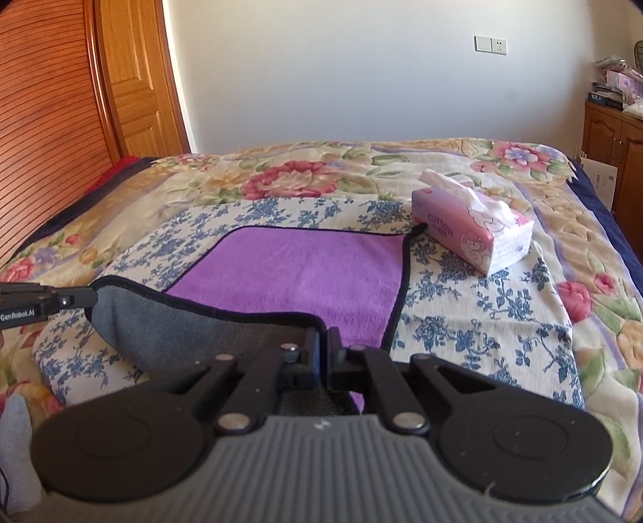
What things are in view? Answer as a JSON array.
["bed", "floral bedspread", "blue and white patterned cloth", "purple and grey cloth", "tissue pack", "robot gripper", "wooden door", "wooden cabinet", "wall switch"]

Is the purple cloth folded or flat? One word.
Folded

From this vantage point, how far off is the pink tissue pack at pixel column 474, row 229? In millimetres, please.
~303 mm.

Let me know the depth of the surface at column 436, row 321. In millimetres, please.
~261 mm.

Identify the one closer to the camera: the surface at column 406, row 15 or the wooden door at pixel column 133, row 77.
The surface at column 406, row 15.

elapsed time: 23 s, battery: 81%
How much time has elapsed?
23 seconds

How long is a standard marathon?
A standard marathon is about 42.2 kilometres long.

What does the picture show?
A black gripper is over a bed with a floral cover, where a purple and grey cloth lies on a patterned sheet near a pack of tissues.

